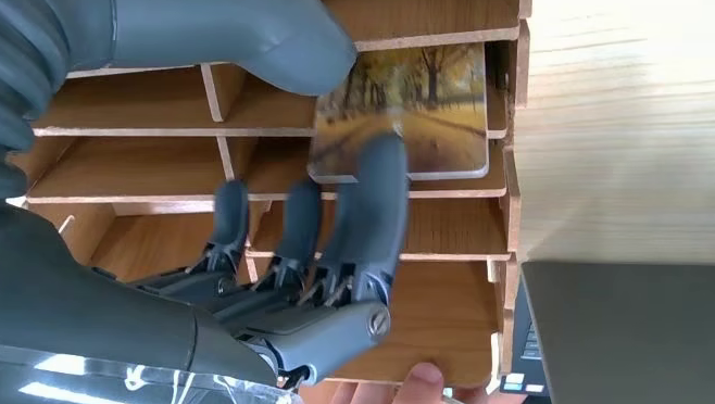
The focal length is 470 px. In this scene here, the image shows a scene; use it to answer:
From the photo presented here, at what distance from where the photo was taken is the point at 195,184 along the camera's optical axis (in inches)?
7.17

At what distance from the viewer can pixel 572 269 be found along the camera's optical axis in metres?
0.341

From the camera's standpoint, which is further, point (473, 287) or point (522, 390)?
point (522, 390)

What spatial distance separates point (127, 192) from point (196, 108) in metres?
0.051

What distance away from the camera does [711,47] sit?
0.755 ft

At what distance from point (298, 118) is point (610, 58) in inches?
6.81

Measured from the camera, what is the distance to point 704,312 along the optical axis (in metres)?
0.284

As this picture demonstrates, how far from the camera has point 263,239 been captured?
192 mm

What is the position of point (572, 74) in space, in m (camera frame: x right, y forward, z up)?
(0.111, 0.247, 0.066)

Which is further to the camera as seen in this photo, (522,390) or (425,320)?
(522,390)

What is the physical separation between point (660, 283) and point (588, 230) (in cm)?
5.7

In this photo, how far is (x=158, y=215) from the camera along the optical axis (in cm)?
26.4

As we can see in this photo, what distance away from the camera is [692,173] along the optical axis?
28.2 cm

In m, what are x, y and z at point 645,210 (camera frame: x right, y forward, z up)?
(0.186, 0.306, -0.006)

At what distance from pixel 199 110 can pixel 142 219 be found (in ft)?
0.420

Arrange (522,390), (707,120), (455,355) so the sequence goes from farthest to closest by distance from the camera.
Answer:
(522,390) → (707,120) → (455,355)

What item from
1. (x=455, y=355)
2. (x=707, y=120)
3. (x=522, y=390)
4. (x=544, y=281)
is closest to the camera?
(x=455, y=355)

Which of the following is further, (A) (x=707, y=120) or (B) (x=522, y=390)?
(B) (x=522, y=390)

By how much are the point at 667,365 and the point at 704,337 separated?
0.129 ft

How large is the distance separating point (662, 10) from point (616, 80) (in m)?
0.037

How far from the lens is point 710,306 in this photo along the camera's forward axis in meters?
0.288

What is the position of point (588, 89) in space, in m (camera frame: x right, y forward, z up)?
(0.121, 0.252, 0.059)

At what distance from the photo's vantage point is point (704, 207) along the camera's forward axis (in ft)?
0.983
